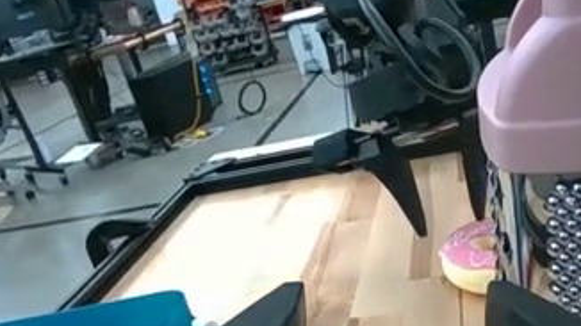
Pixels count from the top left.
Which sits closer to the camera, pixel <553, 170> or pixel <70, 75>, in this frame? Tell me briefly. Pretty sure it's pixel <553, 170>.
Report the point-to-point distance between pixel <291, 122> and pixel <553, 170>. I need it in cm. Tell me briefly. Looks like 402 centimetres.
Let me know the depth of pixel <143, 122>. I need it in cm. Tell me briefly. The depth is 461 centimetres.
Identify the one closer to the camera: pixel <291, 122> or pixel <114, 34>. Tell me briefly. That would be pixel <291, 122>.
